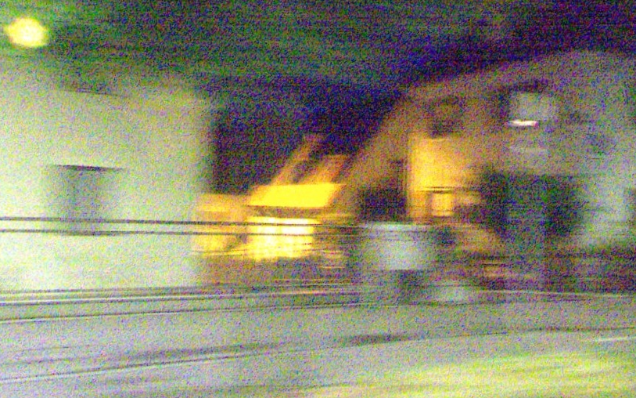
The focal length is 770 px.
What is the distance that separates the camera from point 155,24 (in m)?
5.27

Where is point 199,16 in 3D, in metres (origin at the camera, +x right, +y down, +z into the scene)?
(-0.85, -1.28, 5.74)

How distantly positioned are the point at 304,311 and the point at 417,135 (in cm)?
1767

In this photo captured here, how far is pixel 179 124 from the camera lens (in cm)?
1750

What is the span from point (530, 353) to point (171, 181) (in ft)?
37.6

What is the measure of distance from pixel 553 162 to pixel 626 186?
2203 mm

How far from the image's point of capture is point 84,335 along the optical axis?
8433 mm

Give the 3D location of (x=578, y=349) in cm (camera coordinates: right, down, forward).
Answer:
(263, 146, 755)

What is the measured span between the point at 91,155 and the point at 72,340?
9.01 m

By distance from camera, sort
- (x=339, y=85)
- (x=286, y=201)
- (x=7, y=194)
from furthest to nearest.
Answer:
(x=286, y=201), (x=7, y=194), (x=339, y=85)

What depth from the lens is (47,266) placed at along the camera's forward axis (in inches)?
637

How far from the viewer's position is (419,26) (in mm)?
5482

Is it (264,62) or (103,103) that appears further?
(103,103)

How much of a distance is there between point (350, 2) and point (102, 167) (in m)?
13.1

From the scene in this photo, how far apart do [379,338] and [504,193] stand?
34.8 feet

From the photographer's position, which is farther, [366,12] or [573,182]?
[573,182]

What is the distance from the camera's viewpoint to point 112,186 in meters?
16.9

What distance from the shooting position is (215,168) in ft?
184

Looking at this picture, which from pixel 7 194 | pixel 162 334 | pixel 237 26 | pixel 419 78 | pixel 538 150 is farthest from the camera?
pixel 419 78

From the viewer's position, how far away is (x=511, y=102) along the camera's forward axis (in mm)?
23063

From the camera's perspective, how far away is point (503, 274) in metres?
21.0

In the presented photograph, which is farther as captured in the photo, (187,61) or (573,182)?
(573,182)

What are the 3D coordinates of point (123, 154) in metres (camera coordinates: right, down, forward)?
(-4.10, -0.89, 16.91)
